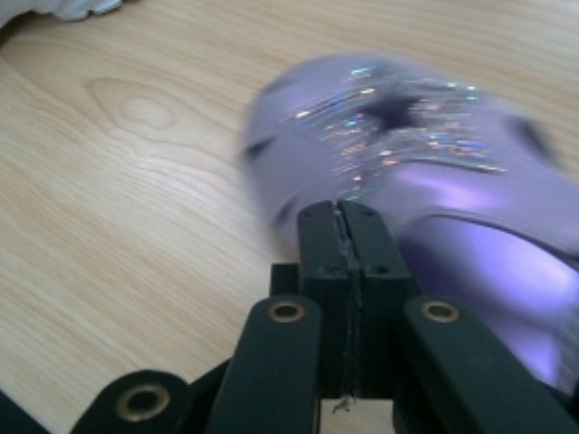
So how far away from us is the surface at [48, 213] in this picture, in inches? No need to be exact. 6 in
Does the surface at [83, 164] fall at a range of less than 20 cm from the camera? Yep
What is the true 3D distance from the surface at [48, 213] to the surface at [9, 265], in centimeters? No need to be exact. 2 cm
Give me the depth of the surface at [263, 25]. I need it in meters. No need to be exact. 0.19 m
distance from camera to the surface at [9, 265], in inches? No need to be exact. 6 in
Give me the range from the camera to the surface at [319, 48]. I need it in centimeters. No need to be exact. 18 cm
